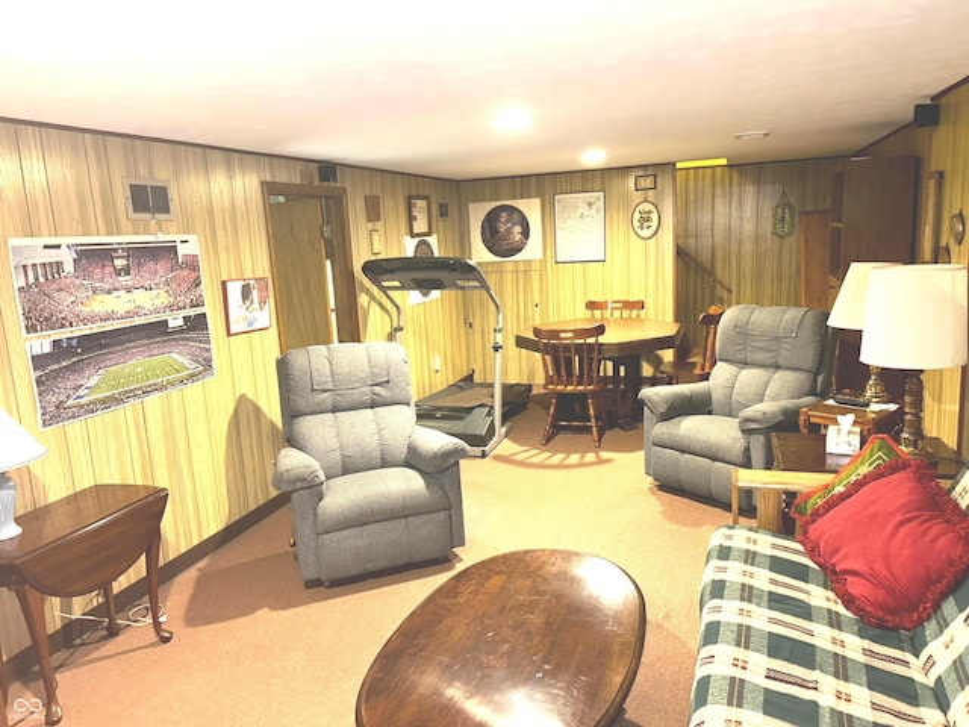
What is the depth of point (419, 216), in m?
6.24
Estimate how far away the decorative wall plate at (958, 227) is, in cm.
322.5
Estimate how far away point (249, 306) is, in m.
4.05
